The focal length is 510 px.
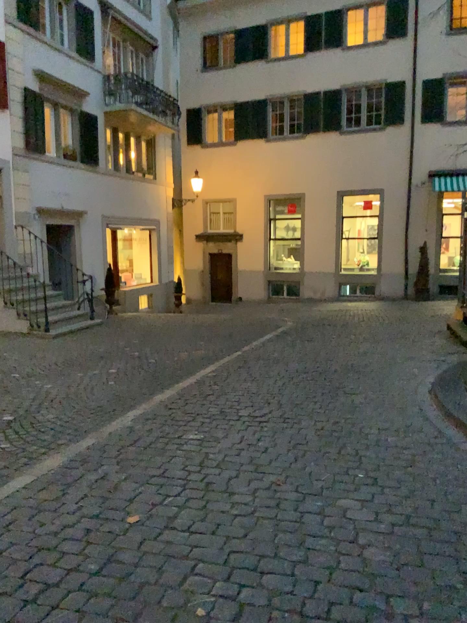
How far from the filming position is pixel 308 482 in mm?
3256

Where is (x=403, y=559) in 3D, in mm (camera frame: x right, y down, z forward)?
(798, 1187, 2398)

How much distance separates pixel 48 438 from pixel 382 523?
2676 mm

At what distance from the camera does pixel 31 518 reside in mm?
2816

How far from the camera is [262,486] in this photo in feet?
10.5

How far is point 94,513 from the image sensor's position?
2.87 meters

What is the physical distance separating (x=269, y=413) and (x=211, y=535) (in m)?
2.18

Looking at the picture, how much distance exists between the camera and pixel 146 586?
2.23m

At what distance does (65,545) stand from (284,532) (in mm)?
1094

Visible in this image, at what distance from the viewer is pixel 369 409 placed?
478 cm

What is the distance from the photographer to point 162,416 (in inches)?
187

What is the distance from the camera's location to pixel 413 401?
4.94m

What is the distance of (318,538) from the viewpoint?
2.59m

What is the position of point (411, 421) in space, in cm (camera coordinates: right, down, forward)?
(153, 100, 442)

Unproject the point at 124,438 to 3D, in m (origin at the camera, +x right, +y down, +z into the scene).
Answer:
(-0.87, 1.08, 4.15)
